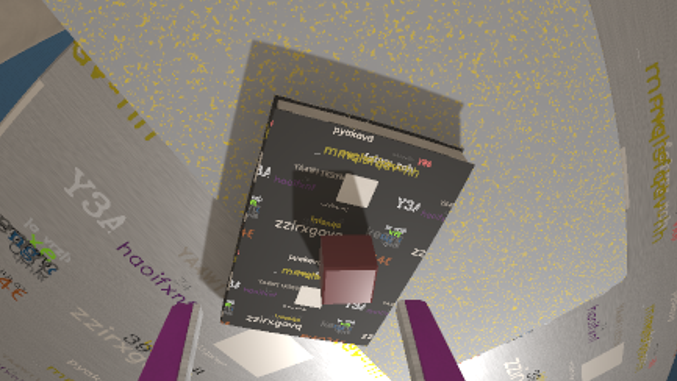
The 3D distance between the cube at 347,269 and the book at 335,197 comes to 4 cm.
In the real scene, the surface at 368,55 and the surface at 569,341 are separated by 39 cm, point to point.
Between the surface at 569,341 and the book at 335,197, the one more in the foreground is the book at 335,197.
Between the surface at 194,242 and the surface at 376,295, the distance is 14 cm.
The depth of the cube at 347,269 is 23 cm.
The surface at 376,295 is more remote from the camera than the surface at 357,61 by 7 cm.
